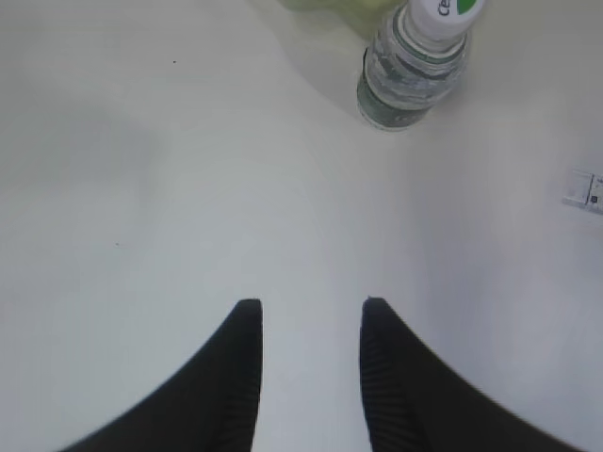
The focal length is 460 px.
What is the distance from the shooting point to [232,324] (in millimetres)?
102

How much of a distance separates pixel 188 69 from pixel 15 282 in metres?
0.24

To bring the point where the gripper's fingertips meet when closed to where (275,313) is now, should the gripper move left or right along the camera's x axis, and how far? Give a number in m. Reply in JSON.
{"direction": "left", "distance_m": 0.025}

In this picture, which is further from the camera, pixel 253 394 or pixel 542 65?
pixel 542 65

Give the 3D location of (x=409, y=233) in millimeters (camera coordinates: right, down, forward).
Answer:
(89, 19, 385)

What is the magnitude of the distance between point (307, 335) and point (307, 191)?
121 millimetres

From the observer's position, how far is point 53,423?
15.63 inches

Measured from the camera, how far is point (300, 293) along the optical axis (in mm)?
389

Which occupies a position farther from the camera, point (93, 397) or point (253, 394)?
point (93, 397)

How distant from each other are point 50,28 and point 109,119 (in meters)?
0.10

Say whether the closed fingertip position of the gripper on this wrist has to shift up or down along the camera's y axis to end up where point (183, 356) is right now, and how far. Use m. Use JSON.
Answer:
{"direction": "down", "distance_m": 0.088}

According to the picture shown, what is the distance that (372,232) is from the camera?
387mm

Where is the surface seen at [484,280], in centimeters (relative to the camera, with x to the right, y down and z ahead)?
(15.0, 5.7, 38.1)

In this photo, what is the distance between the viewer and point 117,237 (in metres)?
0.40

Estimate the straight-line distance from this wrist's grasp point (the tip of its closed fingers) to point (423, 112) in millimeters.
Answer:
247

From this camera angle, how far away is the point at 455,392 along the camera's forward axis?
0.08 meters

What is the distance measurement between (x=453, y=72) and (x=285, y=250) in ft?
0.64

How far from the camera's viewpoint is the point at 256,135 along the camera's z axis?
0.39m

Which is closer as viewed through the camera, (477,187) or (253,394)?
(253,394)

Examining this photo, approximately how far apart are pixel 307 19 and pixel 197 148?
144 millimetres

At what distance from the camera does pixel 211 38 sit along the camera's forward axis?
1.308 ft

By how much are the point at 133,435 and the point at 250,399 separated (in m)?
0.04

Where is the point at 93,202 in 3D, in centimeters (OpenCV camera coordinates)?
(-17.9, -0.7, 40.1)

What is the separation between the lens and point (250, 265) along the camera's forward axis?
1.285 ft

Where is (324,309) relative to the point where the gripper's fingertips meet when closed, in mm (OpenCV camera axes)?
(16, 47, 267)
